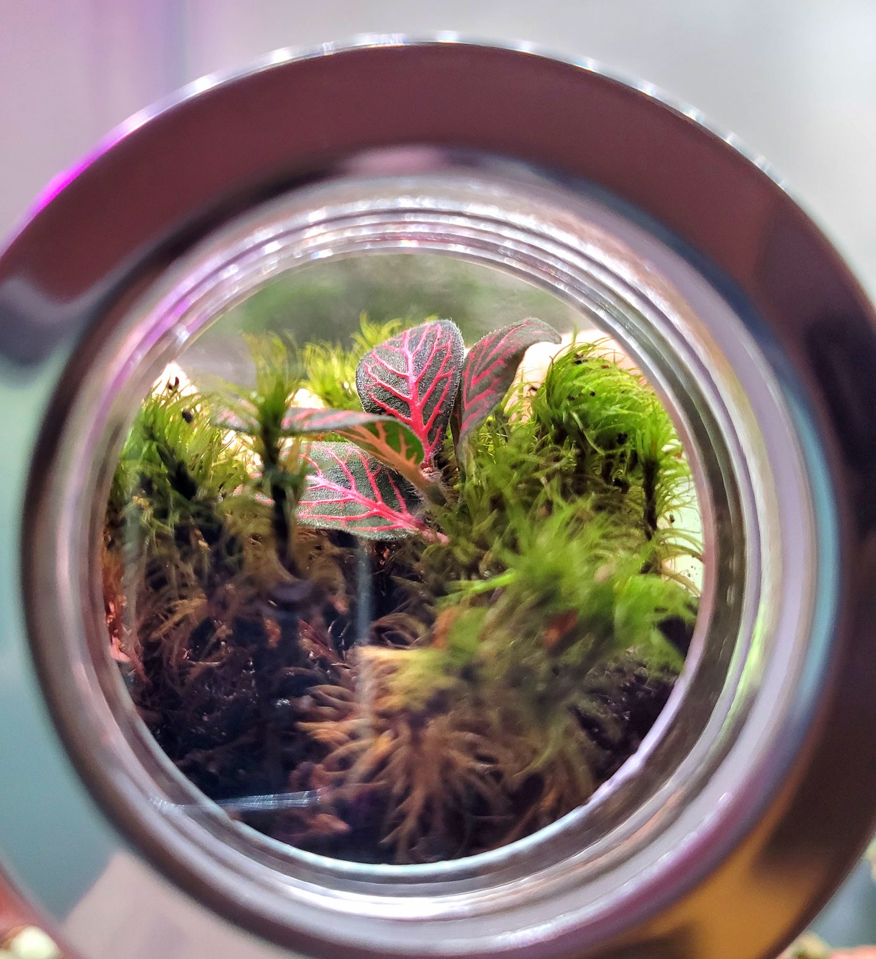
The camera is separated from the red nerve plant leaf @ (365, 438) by 11.7 centimetres.
